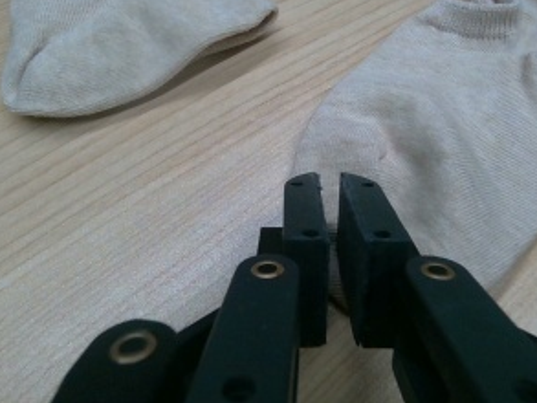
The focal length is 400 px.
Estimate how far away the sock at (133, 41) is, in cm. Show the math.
Actual size: about 8.3 cm
Edge pixels: (11, 41), (248, 41)
Apparent size = 248 - 11 = 237 px
Depth = focal length * actual size / apparent size = 400 * 8.3 / 237 = 14.0 cm
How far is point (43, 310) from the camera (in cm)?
10.4
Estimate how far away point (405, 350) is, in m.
0.07
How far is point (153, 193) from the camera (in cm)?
12.2
